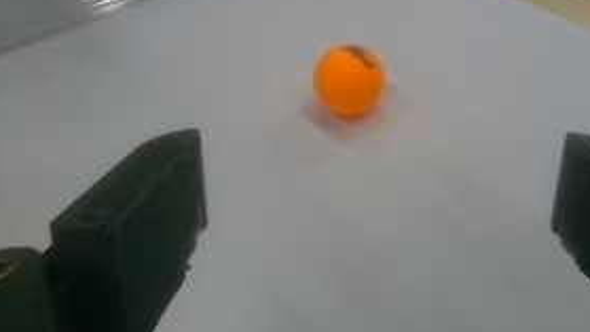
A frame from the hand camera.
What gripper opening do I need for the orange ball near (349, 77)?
About 4 cm
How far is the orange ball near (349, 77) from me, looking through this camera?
About 25 cm
